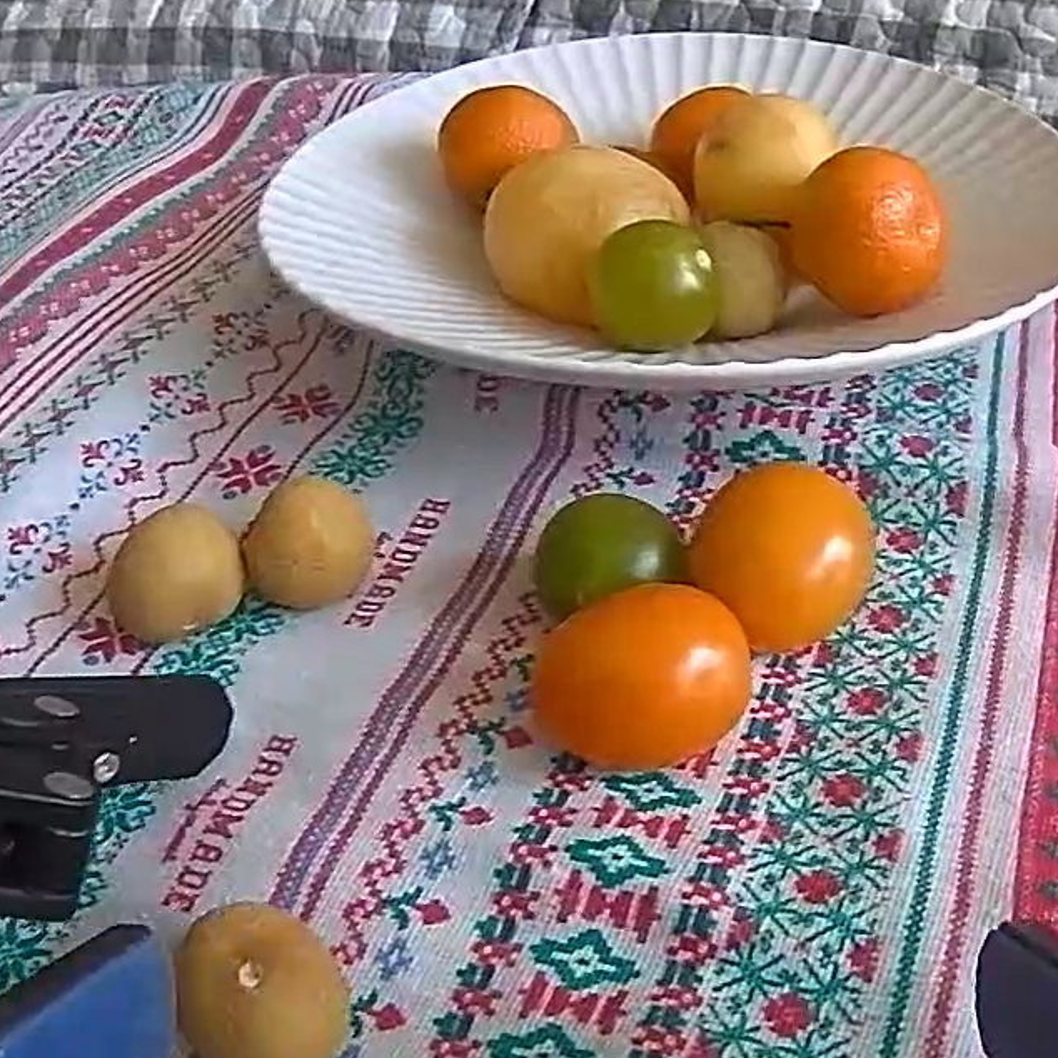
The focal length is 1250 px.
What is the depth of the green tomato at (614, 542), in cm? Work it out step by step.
Actual span ≈ 2.6 cm
Edges: (537, 568), (673, 523)
Span in pixels = √((673 - 537)² + (568 - 523)²) = 143 px
Distance from the camera = focal length · actual span / span in pixels = 1250 · 2.6 / 143 = 22.7 cm
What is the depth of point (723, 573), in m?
0.217
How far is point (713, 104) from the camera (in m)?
0.320
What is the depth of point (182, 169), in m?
0.410
